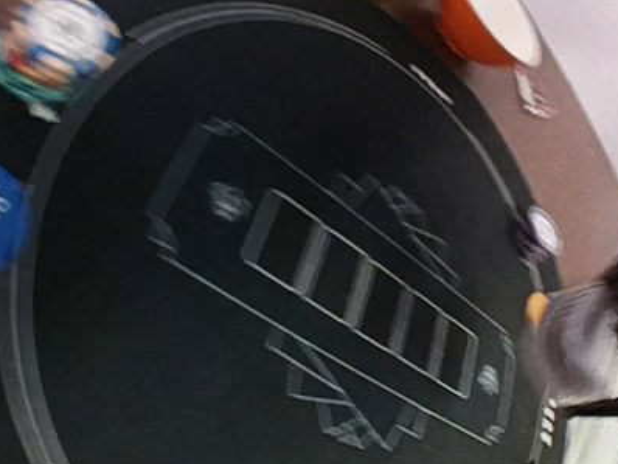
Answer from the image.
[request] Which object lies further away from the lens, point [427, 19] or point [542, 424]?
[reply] point [427, 19]
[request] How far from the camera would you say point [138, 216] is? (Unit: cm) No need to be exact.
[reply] 22
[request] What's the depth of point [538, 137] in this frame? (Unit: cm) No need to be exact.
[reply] 51
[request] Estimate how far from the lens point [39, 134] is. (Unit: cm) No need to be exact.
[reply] 20
